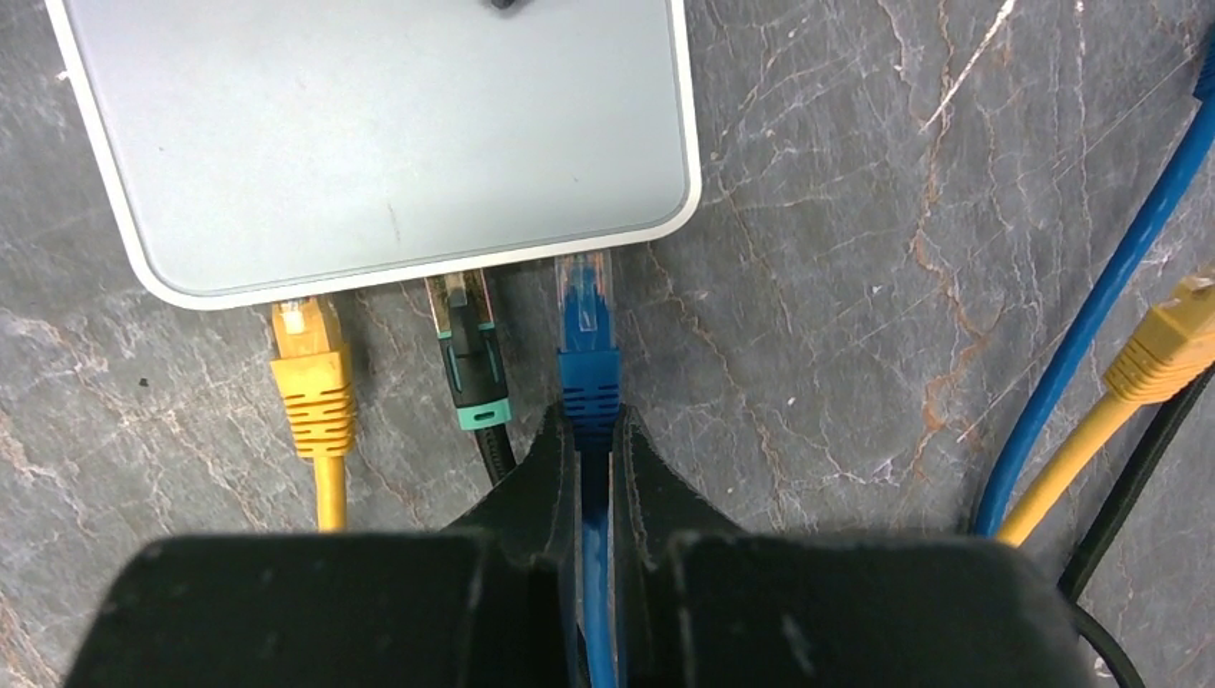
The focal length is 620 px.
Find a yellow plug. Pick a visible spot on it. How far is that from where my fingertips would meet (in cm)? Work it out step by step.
Where the fingertips would meet: at (599, 417), depth: about 14.9 cm
Yellow plug: at (310, 369), depth: about 12.1 cm
Ahead = object depth - fingertip depth = 12.1 - 14.9 = -2.8 cm
Right of the fingertips: about -5.7 cm
Down from the fingertips: about -1.3 cm
Distance = sqrt(ahead^2 + right^2 + down^2) = sqrt((-2.8)^2 + (-5.7)^2 + (-1.3)^2) = 6.5 cm
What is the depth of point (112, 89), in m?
0.099
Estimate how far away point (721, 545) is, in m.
0.034
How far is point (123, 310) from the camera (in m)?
0.128
